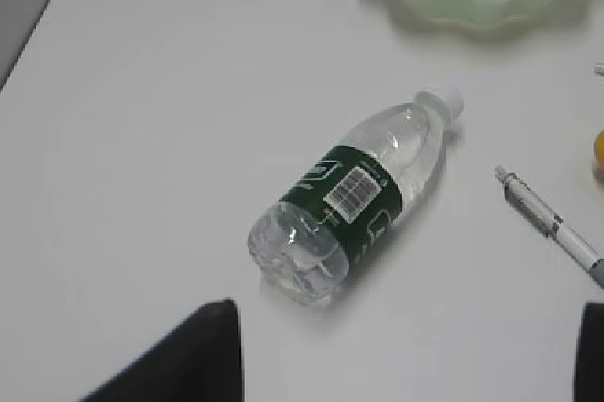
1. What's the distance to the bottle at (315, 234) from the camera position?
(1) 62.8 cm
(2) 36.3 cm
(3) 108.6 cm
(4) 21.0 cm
(2)
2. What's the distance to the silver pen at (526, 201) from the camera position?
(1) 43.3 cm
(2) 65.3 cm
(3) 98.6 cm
(1)
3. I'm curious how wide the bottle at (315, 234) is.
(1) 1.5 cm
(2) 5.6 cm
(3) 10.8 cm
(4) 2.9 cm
(2)
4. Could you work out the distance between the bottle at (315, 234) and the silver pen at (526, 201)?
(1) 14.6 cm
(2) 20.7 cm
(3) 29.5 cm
(1)
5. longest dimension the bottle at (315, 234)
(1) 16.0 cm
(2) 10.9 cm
(1)
